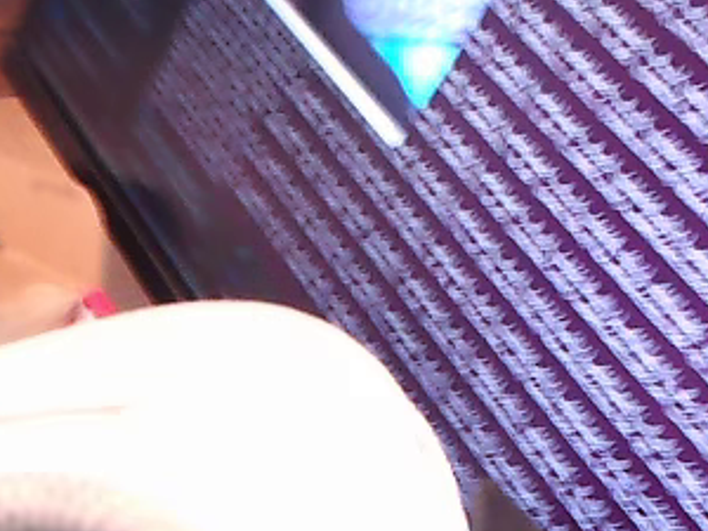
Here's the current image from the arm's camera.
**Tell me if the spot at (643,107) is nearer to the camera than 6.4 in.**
No

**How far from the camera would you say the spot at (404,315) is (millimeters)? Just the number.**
351

